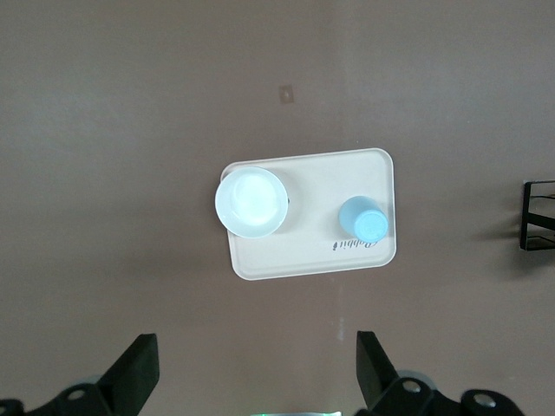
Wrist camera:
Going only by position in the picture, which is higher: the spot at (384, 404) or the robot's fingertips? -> the robot's fingertips
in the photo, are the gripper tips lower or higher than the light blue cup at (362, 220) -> lower
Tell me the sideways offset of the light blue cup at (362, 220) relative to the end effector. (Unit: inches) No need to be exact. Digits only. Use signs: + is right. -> 6
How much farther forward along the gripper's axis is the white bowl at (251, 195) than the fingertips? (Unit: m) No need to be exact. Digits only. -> 0.43
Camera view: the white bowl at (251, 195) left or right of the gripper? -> left
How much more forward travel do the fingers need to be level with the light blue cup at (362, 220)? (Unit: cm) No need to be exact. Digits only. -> 37
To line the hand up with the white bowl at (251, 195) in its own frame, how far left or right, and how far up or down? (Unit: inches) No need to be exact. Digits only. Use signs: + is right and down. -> -2, -2
